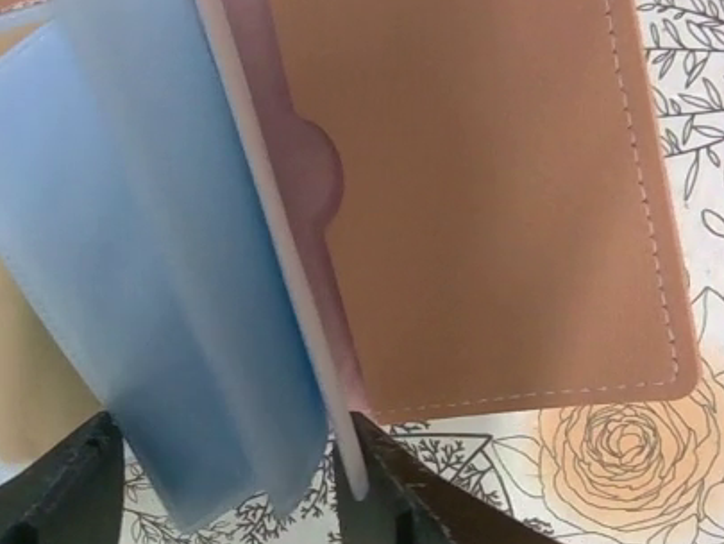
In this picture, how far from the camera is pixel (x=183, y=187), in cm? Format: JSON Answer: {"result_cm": 12.0}
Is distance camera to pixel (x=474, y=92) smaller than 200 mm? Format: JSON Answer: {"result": true}
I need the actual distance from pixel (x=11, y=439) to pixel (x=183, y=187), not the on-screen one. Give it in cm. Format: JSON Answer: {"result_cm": 6.9}
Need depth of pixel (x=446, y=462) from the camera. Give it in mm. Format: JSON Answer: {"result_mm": 170}
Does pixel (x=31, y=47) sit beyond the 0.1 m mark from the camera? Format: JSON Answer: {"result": true}
